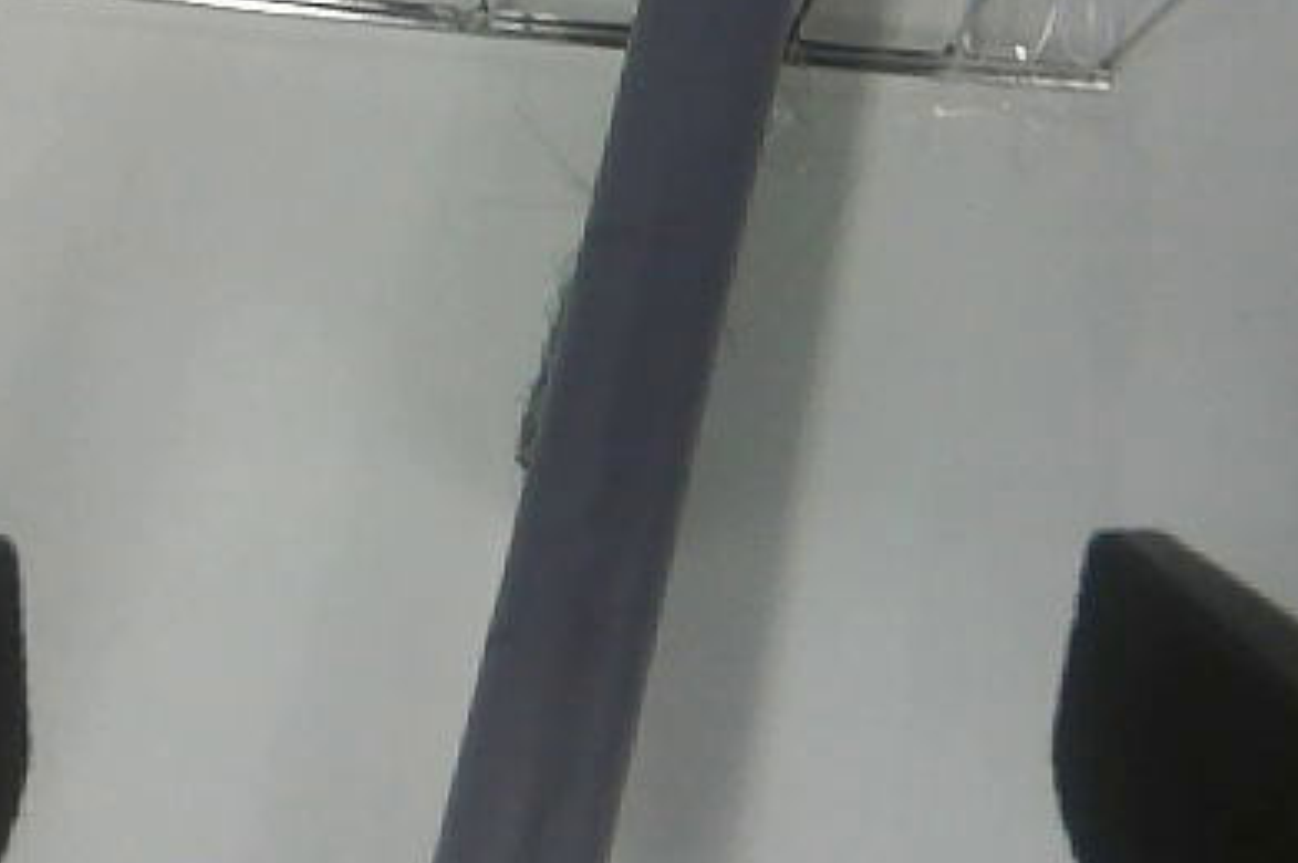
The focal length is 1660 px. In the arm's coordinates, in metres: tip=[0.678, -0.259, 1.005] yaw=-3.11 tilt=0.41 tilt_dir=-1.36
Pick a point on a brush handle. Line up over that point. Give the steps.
Brush handle: pixel (655, 313)
Where the gripper would land: (592, 443)
Gap right in the picture ≈ 0.011 m
Gap up in the picture ≈ 0.022 m
Picture right, in the arm's axes = (cos(yaw), sin(yaw)) = (cos(-3.11), sin(-3.11)) = (-1.000, -0.032)
Picture up, in the arm's axes = (-sin(yaw), cos(yaw)) = (0.032, -1.000)
Move = gap right × picture right + gap up × picture up = 0.011 × (-1.000, -0.032) + 0.022 × (0.032, -1.000) = (-0.010, -0.022) m
Target = tip + move = (0.678, -0.259) + (-0.010, -0.022) = (0.668, -0.281) m
Length of the move = √((-0.010)² + (-0.022)²) = 0.024 m
Already lined up (within 0.02 m)? 0.024 ≥ 0.02, so no
